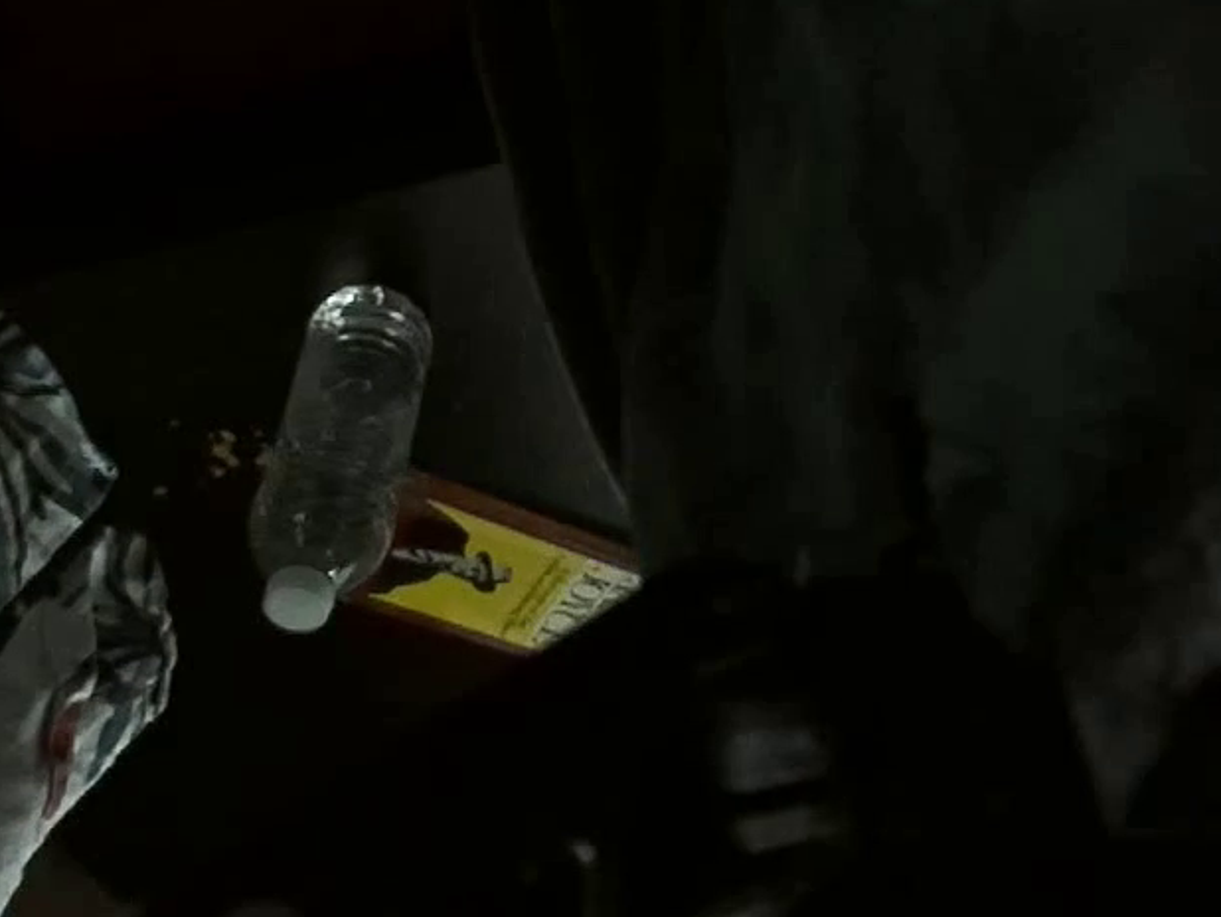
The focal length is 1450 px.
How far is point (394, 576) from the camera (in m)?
0.864
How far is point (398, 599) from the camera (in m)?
0.876
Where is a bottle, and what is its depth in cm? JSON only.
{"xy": [319, 528], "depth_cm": 64.5}
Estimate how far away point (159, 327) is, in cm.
76.1
